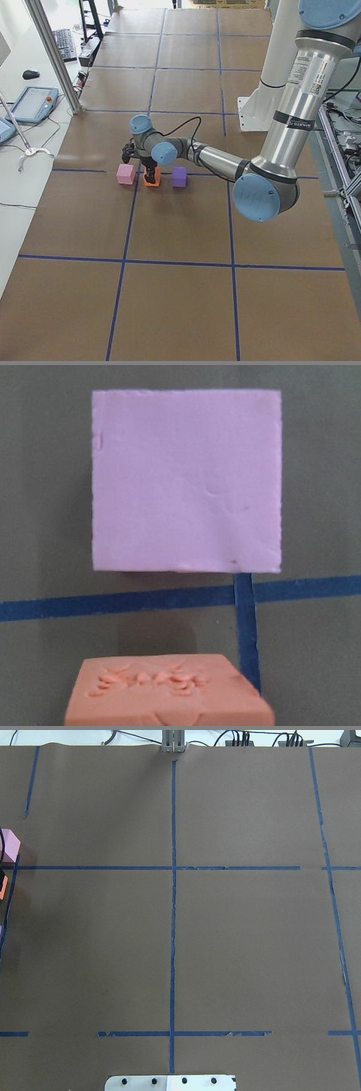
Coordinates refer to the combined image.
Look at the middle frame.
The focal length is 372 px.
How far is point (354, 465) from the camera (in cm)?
18.0
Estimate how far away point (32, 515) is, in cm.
18.1
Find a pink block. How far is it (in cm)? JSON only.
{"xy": [186, 481], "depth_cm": 12.2}
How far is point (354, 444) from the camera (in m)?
0.180
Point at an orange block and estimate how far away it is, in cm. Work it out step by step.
Position in the image: (168, 702)
Edges: (69, 702), (266, 702)
Span in the image = 266 - 69 = 197 px
Real span ≈ 6.0 cm
Depth = focal length * real span / span in the image = 372 * 6.0 / 197 = 11.3 cm
